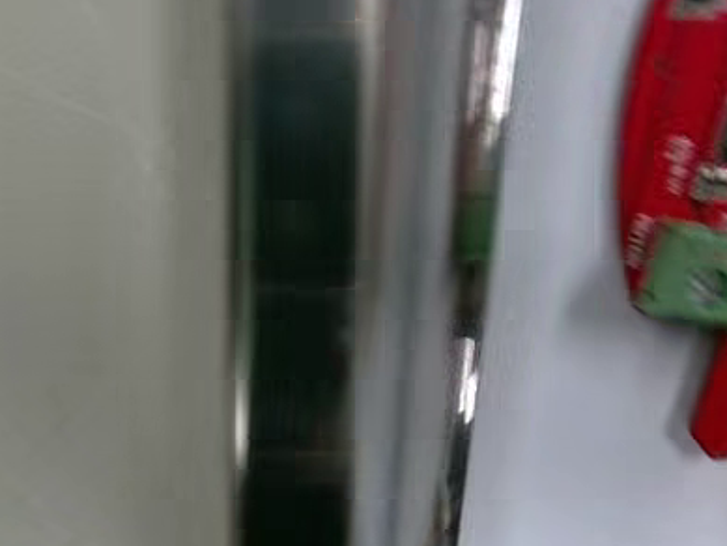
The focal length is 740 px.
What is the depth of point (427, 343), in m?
0.093
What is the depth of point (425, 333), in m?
0.092
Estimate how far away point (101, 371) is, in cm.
9.7
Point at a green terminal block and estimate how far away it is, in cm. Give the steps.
Position in the image: (684, 270)
Edges: (703, 325), (718, 233)
Size in the image = sqrt((718 - 703)**2 + (325 - 233)**2) = 93 px
True size ~ 1.1 cm
Depth = focal length * true size / size in the image = 740 * 1.1 / 93 = 8.8 cm
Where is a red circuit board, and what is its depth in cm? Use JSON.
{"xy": [699, 100], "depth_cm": 8.0}
